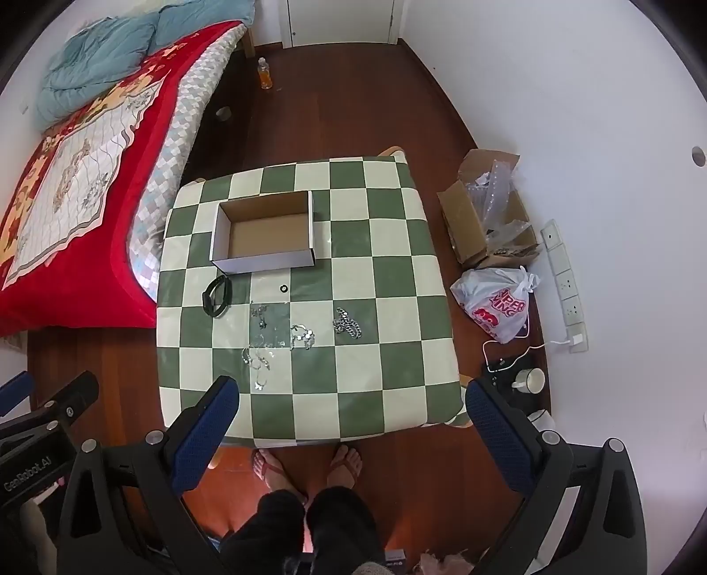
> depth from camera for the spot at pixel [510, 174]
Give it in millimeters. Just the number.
824
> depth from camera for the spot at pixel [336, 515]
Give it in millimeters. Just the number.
544
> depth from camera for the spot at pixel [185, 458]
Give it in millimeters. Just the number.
62
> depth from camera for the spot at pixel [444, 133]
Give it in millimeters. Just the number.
1180
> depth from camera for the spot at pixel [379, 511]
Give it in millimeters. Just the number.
750
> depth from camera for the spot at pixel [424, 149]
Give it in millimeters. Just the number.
1137
